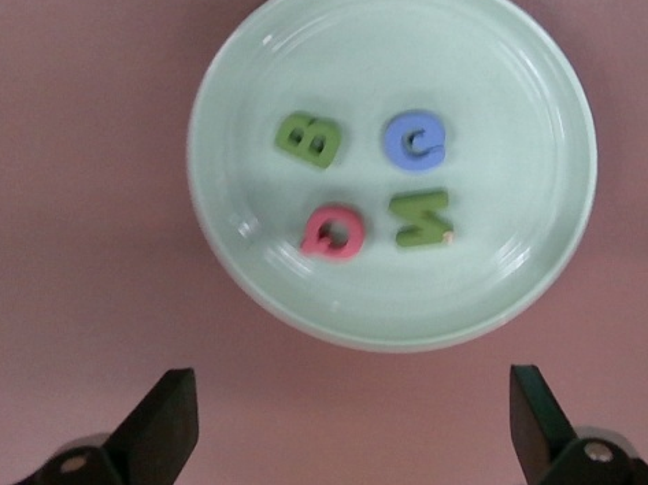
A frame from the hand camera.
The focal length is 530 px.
Check the distance from my fingertips to the green plate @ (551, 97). Measure in metres.
0.159 m.
